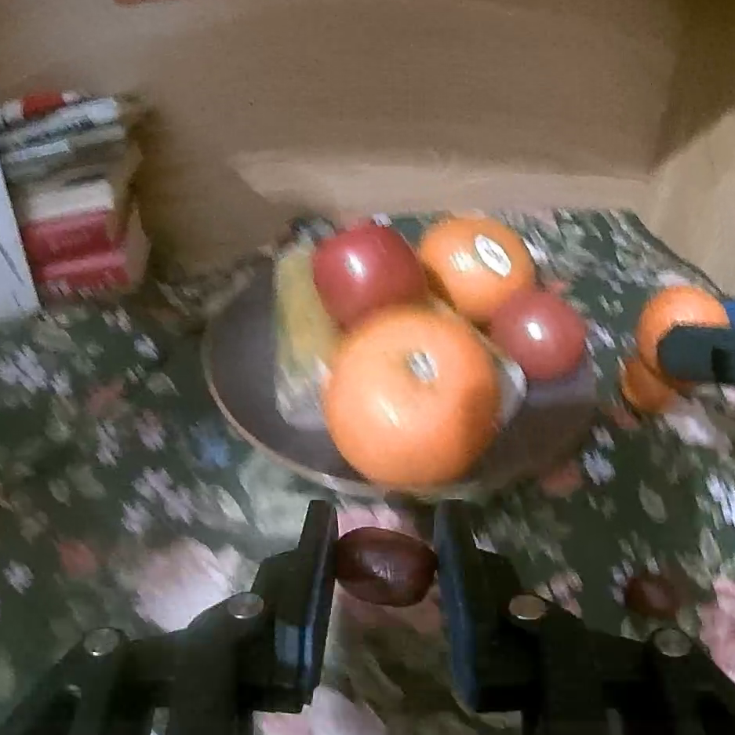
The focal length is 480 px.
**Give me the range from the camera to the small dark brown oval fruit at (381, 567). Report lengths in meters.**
roughly 0.108 meters

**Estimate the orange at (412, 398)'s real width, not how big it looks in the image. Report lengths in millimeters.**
roughly 59 millimeters

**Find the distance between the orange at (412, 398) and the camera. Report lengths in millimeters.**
roughly 150 millimeters

